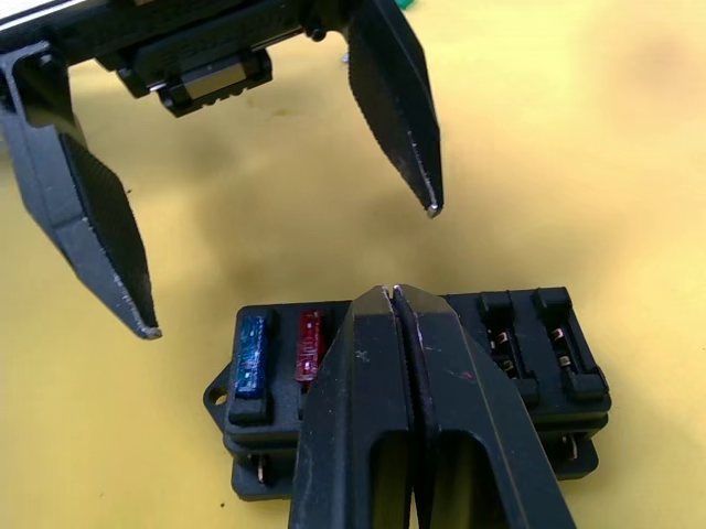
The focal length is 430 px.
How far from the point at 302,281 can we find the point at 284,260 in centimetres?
1.1

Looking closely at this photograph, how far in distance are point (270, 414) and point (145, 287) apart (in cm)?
4.2

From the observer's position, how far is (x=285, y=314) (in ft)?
0.395

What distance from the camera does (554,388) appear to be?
0.106 metres

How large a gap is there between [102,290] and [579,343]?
11.3cm

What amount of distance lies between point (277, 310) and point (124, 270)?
0.133 feet

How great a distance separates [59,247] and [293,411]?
63 mm

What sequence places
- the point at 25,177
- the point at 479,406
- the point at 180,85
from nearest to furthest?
1. the point at 479,406
2. the point at 25,177
3. the point at 180,85

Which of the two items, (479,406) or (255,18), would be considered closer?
(479,406)

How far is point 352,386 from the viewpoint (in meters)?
0.063

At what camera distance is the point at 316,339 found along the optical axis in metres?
0.112

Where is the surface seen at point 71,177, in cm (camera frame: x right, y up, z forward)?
(-6.1, 1.9, 9.5)

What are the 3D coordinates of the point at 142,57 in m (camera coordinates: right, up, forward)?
(-0.056, 0.055, 0.116)

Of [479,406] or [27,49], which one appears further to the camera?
[27,49]

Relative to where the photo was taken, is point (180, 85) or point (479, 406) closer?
point (479, 406)

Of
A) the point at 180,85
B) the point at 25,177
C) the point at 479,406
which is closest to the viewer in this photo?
the point at 479,406

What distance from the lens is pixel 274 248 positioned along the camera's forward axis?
0.512 ft

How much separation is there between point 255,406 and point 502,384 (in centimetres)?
6.0

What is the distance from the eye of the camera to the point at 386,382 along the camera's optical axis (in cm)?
6.3

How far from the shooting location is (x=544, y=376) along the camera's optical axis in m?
0.108

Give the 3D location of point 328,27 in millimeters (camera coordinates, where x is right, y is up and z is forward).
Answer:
(-7, 72, 132)

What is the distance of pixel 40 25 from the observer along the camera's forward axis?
3.98 inches

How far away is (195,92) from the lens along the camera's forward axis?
0.428 ft
